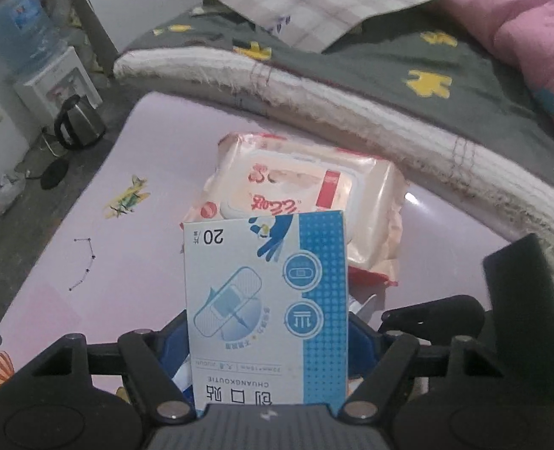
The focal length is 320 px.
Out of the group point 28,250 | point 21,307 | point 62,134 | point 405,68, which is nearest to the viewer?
point 21,307

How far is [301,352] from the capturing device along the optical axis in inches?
4.77

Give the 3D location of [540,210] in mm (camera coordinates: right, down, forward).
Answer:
(288, -23, 260)

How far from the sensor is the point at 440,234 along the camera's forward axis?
0.29m

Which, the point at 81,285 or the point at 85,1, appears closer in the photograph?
the point at 81,285

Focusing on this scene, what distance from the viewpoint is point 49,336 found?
0.28 metres

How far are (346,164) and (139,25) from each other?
185.9cm

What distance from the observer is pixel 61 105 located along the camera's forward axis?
1.11 metres

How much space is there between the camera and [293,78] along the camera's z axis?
1.113ft

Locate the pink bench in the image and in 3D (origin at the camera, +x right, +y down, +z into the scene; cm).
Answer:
(103, 276), at (-19.4, 5.6, 31.7)

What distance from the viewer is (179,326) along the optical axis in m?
0.13

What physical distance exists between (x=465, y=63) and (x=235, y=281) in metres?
0.51

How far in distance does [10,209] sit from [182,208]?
4.266ft

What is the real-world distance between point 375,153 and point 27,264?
1197 mm

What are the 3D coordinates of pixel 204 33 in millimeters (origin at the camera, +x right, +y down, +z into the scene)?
(-115, -316, 447)

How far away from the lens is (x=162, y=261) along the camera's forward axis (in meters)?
0.32

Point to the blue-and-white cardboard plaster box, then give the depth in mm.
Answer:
(267, 315), 128 mm

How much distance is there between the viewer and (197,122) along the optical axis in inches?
15.34

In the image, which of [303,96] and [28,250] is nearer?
[303,96]
